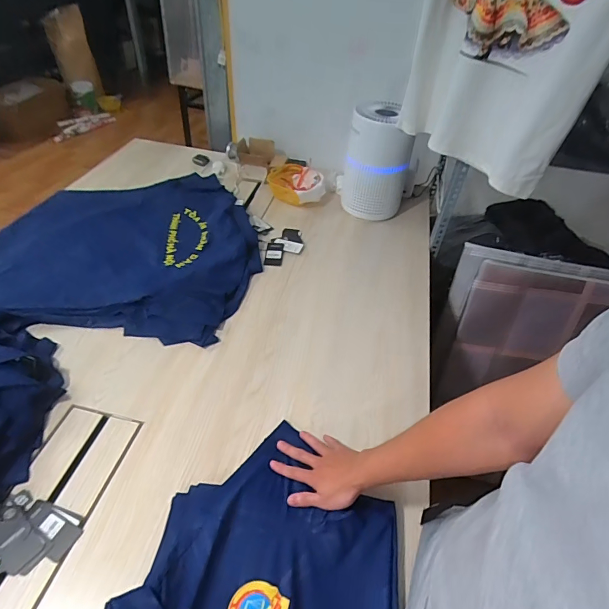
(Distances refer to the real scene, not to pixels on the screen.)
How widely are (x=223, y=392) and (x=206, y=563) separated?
11.93 inches

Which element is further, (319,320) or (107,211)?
(107,211)

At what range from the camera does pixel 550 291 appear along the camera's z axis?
1.04 meters

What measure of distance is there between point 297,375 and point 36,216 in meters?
0.92

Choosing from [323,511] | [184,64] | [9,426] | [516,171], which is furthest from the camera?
[184,64]

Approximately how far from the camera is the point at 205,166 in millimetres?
1458

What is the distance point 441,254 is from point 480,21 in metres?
0.59

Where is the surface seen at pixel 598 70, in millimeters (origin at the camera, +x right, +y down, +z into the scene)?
(547, -435, 734)

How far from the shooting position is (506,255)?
109.9 cm

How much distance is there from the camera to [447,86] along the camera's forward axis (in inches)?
37.40

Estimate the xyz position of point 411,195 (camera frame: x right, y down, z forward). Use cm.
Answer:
(37.0, -37.9, 137.2)

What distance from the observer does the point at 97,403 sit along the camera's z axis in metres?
0.76

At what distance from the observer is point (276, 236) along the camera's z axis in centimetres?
117.8

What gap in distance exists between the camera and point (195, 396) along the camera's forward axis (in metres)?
0.78

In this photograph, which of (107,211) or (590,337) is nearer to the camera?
(590,337)

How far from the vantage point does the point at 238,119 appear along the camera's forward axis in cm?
148.2

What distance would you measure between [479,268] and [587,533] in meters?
0.93

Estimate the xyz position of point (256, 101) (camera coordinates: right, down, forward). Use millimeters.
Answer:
(-158, -669, 1301)

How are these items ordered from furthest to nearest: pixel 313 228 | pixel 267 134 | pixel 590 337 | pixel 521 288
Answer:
pixel 267 134
pixel 313 228
pixel 521 288
pixel 590 337

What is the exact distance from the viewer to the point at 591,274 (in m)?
1.04

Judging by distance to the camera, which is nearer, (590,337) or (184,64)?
(590,337)

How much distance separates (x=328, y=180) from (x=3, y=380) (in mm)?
1047

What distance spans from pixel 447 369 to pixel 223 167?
41.25 inches
